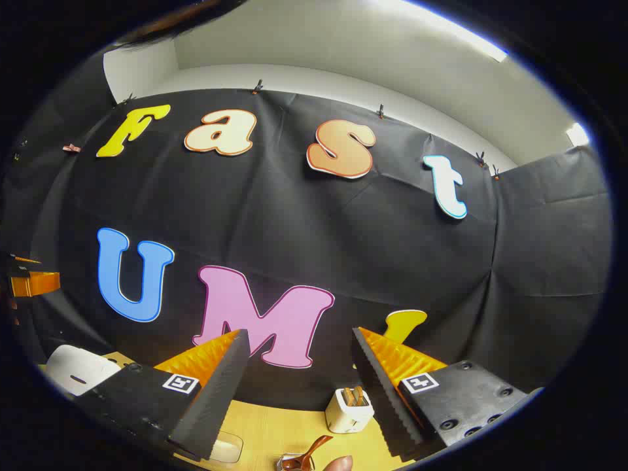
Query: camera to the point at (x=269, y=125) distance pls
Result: 24.7 in.
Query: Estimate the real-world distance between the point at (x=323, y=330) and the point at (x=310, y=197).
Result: 16.9 in.
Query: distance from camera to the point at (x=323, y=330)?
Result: 20.9 in.
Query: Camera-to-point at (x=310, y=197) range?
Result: 22.7 in.
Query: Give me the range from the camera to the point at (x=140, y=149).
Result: 18.2 in.
